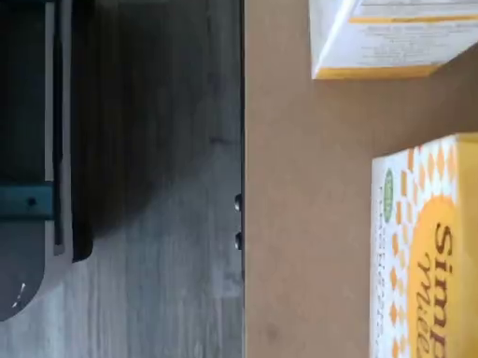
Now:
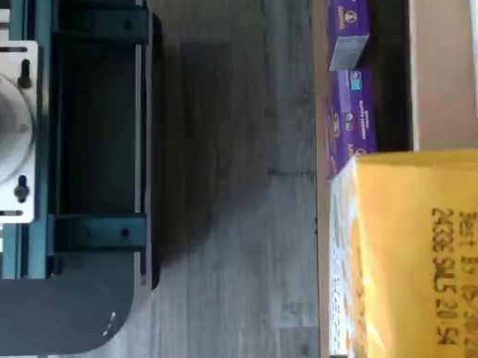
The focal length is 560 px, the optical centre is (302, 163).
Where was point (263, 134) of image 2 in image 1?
[205, 101]
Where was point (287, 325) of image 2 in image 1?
[228, 295]
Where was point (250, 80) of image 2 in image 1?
[192, 44]
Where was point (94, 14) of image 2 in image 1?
out of view
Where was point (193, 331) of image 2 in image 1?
[132, 301]
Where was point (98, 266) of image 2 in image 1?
[7, 235]
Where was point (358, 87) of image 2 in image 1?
hidden
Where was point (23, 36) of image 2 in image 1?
out of view
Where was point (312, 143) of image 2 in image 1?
hidden
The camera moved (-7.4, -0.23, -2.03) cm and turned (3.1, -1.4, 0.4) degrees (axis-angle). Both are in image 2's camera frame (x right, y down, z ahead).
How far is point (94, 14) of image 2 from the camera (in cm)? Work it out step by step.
Same point in image 1: out of view, so can't triangulate
Depth by eye ~ 63.7 cm
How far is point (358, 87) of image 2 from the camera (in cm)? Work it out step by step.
Same point in image 1: hidden, so can't triangulate
Depth by eye ~ 73.2 cm
